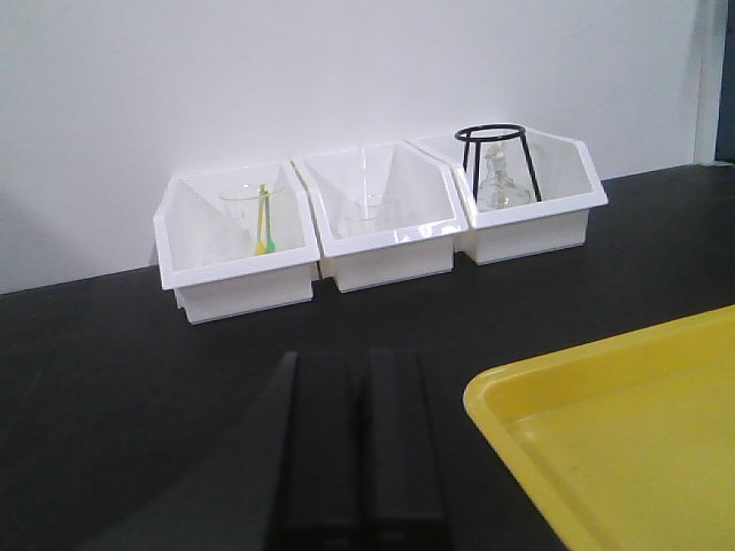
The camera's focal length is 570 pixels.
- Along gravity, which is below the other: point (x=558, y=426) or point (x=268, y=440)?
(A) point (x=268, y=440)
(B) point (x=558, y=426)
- (B) point (x=558, y=426)
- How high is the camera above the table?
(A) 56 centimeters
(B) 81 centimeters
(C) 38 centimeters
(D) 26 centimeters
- (D) 26 centimeters
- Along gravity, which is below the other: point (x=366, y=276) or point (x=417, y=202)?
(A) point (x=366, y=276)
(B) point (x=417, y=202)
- (A) point (x=366, y=276)
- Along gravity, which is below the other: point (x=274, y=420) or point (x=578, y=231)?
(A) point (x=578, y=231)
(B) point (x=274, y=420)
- (A) point (x=578, y=231)
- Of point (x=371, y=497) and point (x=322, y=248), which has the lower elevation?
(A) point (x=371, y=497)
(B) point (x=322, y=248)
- (B) point (x=322, y=248)
